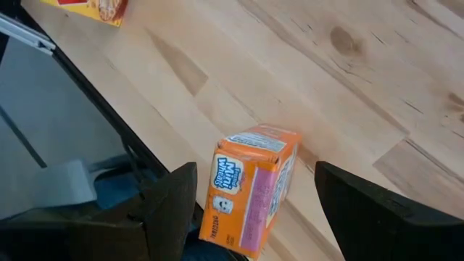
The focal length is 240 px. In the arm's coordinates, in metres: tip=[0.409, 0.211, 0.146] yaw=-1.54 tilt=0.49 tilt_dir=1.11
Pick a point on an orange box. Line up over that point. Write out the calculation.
Orange box: at (255, 154)
Where the gripper would land: (279, 155)
Gap right in the image ≈ -0.013 m
Gap up in the image ≈ 0.000 m
Image right, in the arm's axes = (cos(yaw), sin(yaw)) = (cos(-1.54), sin(-1.54)) = (0.031, -1.000)
Image up, in the arm's axes = (-sin(yaw), cos(yaw)) = (1.000, 0.031)
Move = gap right × image right + gap up × image up = -0.013 × (0.031, -1.000) + 0.000 × (1.000, 0.031) = (0.000, 0.013) m
Goal = tip + move = (0.409, 0.211) + (0.000, 0.013) = (0.409, 0.224) m
Distance to move = √(0.000² + 0.013²) = 0.013 m
Lined up already (within 0.02 m)? 0.013 < 0.02, so yes
